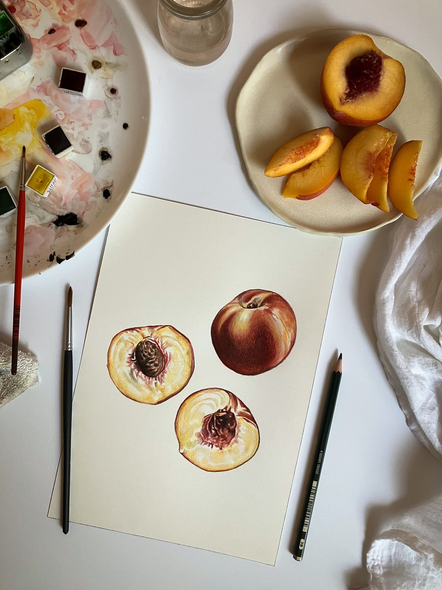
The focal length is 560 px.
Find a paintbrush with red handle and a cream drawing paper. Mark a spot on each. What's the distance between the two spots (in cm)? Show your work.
Paintbrush with red handle: at (18, 268), depth: about 45.5 cm
Cream drawing paper: at (196, 377), depth: about 47.8 cm
Difference in the image plane: about 17.1 cm
Depth difference = 47.8 - 45.5 = 2.3 cm
Straight-line distance = sqrt(difference in the image plane^2 + depth difference^2) = sqrt(17.1^2 + 2.3^2) = 17.3 cm
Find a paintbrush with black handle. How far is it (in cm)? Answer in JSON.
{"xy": [66, 419], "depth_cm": 47.1}
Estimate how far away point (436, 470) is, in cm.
48.5
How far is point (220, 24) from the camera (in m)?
0.454
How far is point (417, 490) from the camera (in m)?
0.484
